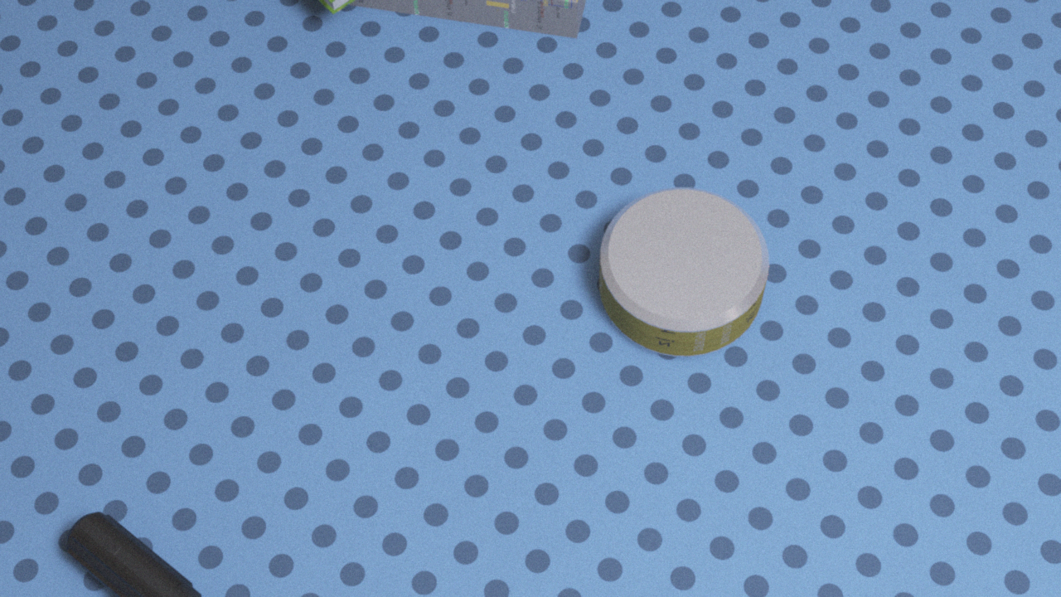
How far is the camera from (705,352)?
771 mm

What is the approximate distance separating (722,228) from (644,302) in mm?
59

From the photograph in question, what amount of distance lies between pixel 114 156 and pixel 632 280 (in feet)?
0.99

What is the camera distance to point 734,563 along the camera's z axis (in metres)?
0.72

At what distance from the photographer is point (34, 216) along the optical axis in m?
0.83

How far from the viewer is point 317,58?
878mm

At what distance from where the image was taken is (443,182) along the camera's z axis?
833 mm

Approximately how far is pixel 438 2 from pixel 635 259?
0.707 ft

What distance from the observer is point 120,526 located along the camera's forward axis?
72.2 cm

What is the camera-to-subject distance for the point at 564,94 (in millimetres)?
861

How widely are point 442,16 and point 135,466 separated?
1.035 ft

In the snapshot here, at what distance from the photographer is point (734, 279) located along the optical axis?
75.8 cm

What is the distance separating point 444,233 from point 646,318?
13.0 cm

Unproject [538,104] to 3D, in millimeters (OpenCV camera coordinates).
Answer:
(4, -109, 858)

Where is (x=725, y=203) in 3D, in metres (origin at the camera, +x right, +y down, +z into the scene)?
(0.100, -0.049, 0.781)

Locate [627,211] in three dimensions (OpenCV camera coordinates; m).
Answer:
(0.049, -0.044, 0.779)

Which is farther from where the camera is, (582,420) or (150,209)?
(150,209)

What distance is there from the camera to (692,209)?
779 mm

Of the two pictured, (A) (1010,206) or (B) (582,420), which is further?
(A) (1010,206)

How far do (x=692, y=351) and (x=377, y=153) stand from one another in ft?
0.69
